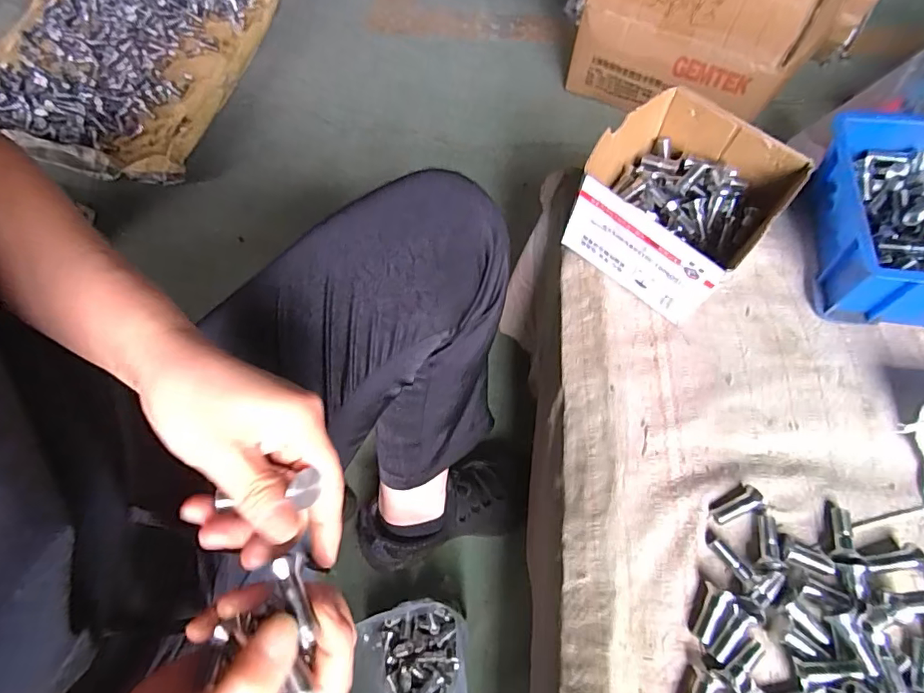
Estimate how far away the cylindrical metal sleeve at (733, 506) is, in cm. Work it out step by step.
Endpoints: (709, 514), (760, 492)
True size ≈ 3.9 cm
Apparent size = √((760 - 709)² + (514 - 492)²) = 56 px
Focal length ≈ 500 px
Distance from the camera = focal length · true size / apparent size = 500 · 3.9 / 56 = 34.8 cm
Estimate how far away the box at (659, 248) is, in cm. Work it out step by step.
Endpoints: (738, 117), (618, 284)
True size ≈ 17.5 cm
Apparent size = √((738 - 618)² + (284 - 117)²) = 206 px
Distance from the camera = focal length · true size / apparent size = 500 · 17.5 / 206 = 42.5 cm
